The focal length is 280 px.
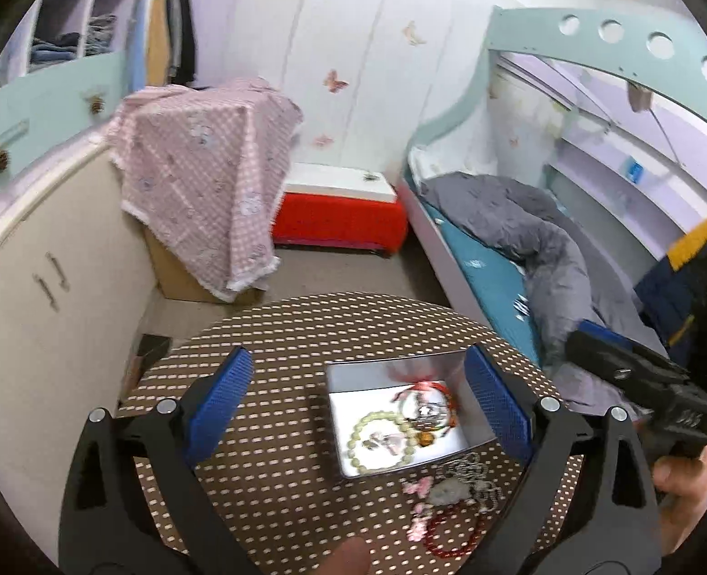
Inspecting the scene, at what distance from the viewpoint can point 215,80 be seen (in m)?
0.971

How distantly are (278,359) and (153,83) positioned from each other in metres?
1.094

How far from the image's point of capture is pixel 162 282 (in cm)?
102.0

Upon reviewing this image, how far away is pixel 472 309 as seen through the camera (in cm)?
92.5

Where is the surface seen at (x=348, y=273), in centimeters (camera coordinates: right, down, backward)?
(-2.8, -7.1, -146.0)

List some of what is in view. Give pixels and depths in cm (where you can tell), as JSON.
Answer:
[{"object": "pale green bead bracelet", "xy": [370, 440]}, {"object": "brown polka-dot round table", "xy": [275, 353], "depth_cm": 28.3}, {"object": "grey metal box", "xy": [457, 369]}, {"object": "cream cabinet", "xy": [48, 262]}]

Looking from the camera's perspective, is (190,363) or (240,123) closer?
(190,363)

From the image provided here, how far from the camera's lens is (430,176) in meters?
1.359

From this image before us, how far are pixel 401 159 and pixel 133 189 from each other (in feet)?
4.619

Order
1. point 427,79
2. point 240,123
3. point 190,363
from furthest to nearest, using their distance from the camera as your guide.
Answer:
point 427,79 > point 240,123 > point 190,363

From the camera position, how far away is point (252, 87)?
36.54 inches

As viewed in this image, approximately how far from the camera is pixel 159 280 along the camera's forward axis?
1.012m

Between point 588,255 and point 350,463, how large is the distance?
1.383 metres

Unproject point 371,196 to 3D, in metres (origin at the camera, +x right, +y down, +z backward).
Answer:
(0.088, -0.456, -1.352)

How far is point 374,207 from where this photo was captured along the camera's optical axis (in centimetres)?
134.8

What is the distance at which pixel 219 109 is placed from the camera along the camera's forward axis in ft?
1.985

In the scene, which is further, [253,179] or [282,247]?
[282,247]

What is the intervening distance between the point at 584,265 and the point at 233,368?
3.660 feet
